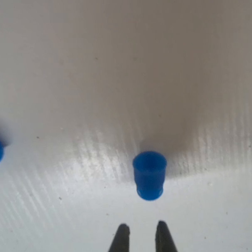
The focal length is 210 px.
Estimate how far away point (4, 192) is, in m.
0.123
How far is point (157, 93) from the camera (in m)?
0.104
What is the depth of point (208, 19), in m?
0.093
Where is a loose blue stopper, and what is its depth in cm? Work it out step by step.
Pixel: (149, 174)
Edges: (149, 151), (149, 200)
Apparent span = 200 − 151 = 49 px
True span ≈ 2.6 cm
Distance from the camera = focal length × true span / apparent span = 210 × 2.6 / 49 = 11.1 cm
